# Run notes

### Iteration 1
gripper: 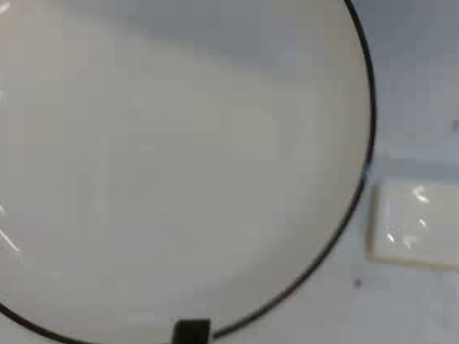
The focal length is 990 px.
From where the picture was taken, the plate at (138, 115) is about 397 millimetres away.
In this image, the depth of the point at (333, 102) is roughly 376 millimetres.
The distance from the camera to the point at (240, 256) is 380 millimetres.

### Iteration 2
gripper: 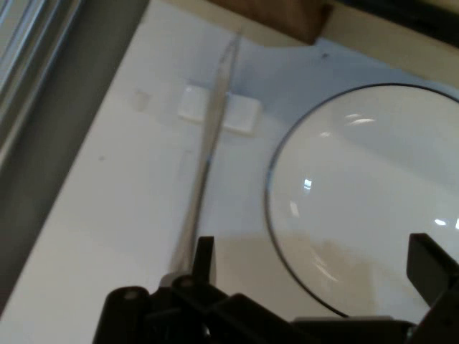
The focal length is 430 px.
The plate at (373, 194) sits 347 millimetres from the camera.
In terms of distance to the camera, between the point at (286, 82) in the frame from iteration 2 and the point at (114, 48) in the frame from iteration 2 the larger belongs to the point at (114, 48) in the frame from iteration 2.

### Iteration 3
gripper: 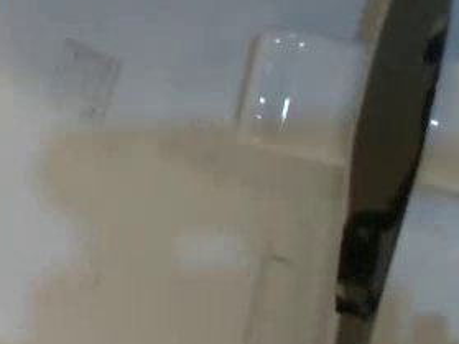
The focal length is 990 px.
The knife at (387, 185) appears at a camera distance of 246 millimetres.

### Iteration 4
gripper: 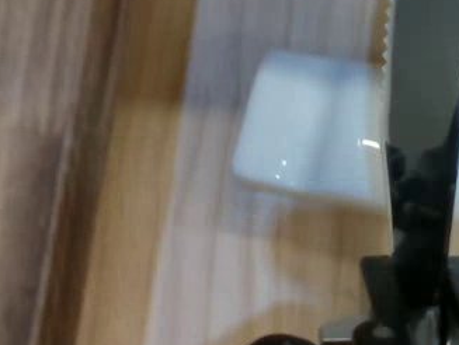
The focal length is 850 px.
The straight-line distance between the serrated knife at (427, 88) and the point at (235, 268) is 149 millimetres.
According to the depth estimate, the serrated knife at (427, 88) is 144 millimetres from the camera.
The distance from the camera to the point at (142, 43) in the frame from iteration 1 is 400 millimetres.
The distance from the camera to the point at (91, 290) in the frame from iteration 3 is 283 millimetres.
